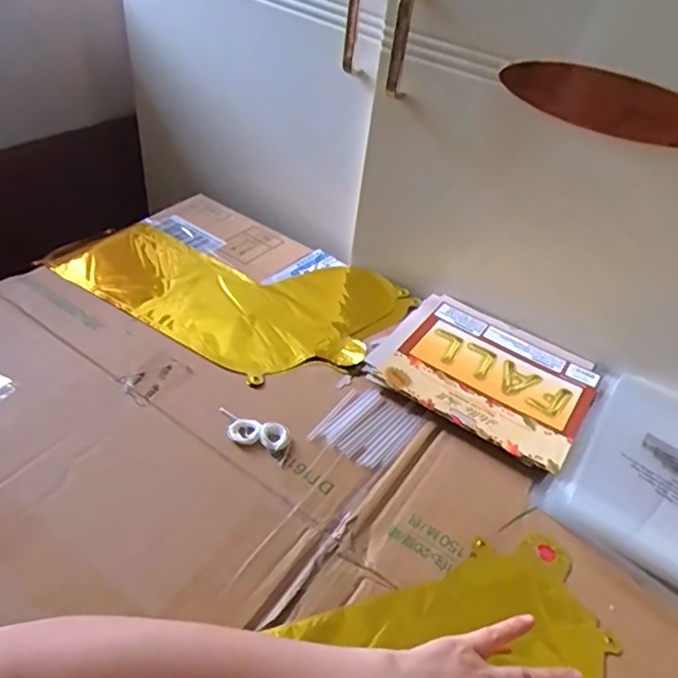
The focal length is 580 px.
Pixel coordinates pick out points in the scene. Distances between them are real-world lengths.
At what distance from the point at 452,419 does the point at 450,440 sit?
0.02 metres

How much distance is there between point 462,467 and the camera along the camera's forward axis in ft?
1.76

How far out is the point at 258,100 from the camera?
1.03 metres

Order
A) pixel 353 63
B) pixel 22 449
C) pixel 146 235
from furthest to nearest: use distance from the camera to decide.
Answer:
pixel 146 235 > pixel 353 63 > pixel 22 449

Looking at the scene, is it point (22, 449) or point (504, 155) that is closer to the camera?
point (22, 449)

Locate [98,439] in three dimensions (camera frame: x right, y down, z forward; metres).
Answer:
(-0.213, 0.089, 0.517)

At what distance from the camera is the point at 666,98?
48.8 centimetres

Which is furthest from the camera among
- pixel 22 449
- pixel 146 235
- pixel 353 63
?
pixel 146 235

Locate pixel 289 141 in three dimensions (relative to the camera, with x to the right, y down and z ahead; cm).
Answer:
(-9.7, -38.6, 114.4)

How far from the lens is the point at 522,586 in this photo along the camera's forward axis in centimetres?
45.4

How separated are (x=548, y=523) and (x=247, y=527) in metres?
0.26

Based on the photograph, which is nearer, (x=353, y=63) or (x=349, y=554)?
(x=349, y=554)

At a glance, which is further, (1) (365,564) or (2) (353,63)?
(2) (353,63)

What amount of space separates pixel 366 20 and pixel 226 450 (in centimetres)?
47.8

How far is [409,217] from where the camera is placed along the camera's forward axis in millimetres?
735

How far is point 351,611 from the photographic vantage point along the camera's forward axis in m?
0.43

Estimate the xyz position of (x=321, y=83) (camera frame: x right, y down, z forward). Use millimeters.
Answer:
(-31, -464, 1062)

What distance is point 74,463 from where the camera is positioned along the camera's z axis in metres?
0.49

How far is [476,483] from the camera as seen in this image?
0.52 meters

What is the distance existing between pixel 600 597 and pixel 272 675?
0.919 ft

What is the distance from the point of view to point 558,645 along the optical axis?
1.394 feet

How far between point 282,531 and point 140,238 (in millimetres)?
460

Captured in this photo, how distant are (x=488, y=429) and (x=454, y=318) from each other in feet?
0.54
